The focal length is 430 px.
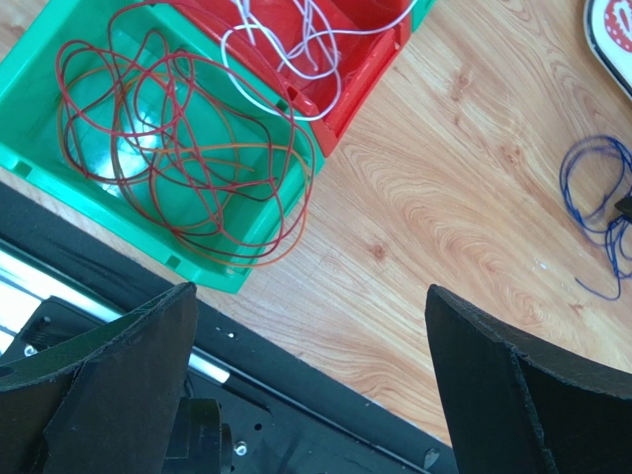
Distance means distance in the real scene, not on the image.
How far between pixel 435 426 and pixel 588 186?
0.303 m

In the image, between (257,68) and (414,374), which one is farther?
(414,374)

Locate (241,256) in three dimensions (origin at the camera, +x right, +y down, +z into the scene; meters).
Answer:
(-0.051, 0.013, 0.293)

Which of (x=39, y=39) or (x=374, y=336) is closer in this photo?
(x=39, y=39)

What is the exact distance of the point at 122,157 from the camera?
302 mm

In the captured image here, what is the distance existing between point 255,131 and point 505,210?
26.2cm

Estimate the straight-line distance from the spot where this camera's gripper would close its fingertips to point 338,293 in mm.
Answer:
228

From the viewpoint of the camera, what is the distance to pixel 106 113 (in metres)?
0.294

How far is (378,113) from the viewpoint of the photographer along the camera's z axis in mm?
366

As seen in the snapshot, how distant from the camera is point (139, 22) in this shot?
253 millimetres

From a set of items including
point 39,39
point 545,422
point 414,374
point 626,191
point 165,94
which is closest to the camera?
point 545,422

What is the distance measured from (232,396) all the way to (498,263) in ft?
0.936

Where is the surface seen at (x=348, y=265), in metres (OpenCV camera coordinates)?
(0.028, 0.025, 0.374)

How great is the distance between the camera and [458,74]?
1.273ft

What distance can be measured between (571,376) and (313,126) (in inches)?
9.06

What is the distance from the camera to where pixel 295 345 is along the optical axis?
1.202ft

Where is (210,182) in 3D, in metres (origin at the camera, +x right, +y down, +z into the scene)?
(-0.077, -0.040, 0.314)

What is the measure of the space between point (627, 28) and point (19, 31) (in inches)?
21.78

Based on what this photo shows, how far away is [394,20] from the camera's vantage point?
305mm

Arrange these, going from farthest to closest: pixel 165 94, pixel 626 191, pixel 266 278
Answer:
pixel 626 191 → pixel 266 278 → pixel 165 94

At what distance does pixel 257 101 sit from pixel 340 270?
17.3 cm

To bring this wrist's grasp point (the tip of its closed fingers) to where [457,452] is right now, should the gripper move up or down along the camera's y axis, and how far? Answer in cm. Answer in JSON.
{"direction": "down", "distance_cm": 3.9}

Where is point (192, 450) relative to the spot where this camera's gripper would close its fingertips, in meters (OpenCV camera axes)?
(-0.058, 0.083, 0.055)

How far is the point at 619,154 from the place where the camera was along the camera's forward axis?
0.470 m

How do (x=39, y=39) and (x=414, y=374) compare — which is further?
(x=414, y=374)

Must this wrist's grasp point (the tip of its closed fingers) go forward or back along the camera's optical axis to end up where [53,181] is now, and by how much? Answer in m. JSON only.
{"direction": "forward", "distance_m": 0.071}

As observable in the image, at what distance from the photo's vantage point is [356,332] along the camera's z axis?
1.264 feet
